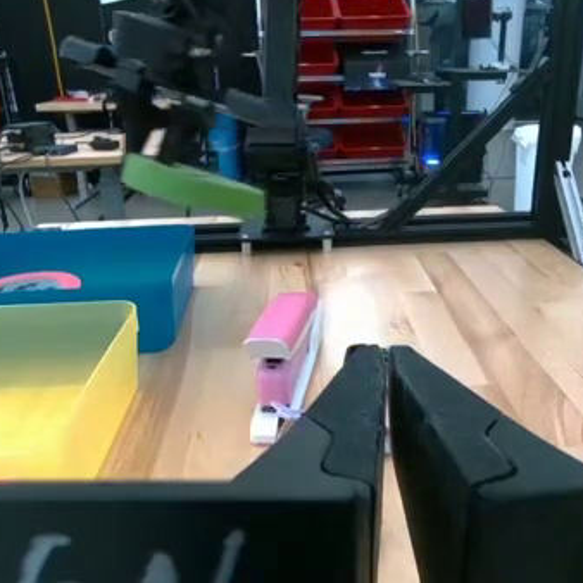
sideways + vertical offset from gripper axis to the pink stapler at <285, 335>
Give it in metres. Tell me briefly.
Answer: Go 0.043 meters left and 0.097 meters down.
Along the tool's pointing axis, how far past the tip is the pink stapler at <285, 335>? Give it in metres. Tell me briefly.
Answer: Looks like 0.217 meters.
